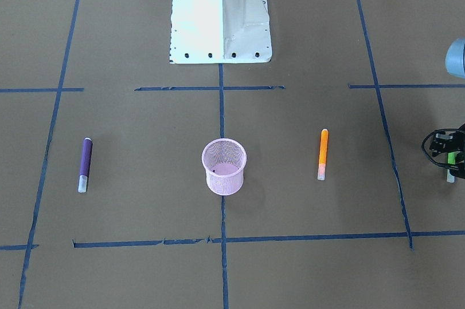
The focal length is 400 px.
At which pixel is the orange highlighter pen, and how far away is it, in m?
(323, 154), 0.921 m
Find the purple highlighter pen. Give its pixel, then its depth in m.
(87, 148), 0.901 m
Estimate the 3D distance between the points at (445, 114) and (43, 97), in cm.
99.7
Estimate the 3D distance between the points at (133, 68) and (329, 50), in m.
0.519
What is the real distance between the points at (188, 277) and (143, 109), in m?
0.426
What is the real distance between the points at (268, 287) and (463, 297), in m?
0.400
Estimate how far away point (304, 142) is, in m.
0.943
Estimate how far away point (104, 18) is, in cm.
106.9
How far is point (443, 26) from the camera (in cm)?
112.4
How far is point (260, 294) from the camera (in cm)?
78.9
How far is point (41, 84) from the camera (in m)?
0.975
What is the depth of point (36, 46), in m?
1.021
